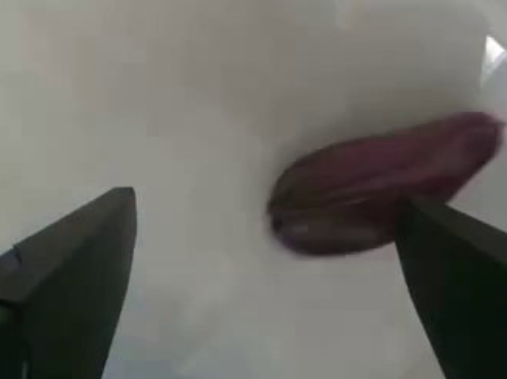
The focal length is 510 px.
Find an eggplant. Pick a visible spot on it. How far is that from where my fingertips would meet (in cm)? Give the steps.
Where the fingertips would meet: pixel (271, 208), depth ~ 10.9 cm
Eggplant: pixel (384, 182), depth ~ 12.7 cm
Forward = object depth - fingertip depth = 12.7 - 10.9 = 1.8 cm
Right of the fingertips ~ 3.0 cm
Down from the fingertips ~ -0.3 cm
Distance = sqrt(forward**2 + right**2 + down**2) = sqrt(1.8**2 + 3.0**2 + (-0.3)**2) = 3.5 cm
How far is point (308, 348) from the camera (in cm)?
15.9
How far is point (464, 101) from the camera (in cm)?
13.1
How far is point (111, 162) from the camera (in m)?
0.14
